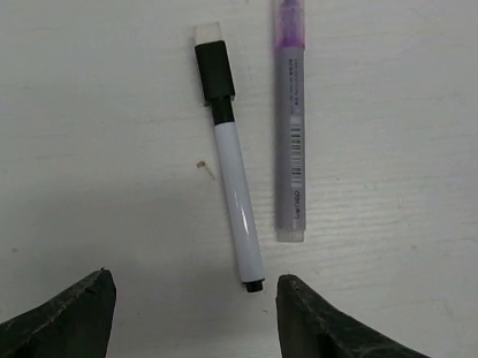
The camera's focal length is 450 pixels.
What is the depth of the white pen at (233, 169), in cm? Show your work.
Real span ≈ 11.3 cm
Opposite edges: (206, 24), (257, 291)
Span in the image = √((257 - 206)² + (291 - 24)²) = 272 px
Depth = focal length × real span / span in the image = 450 × 11.3 / 272 = 18.7 cm
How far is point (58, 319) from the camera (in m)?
0.101
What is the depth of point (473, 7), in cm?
19.6
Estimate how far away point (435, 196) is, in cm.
19.6
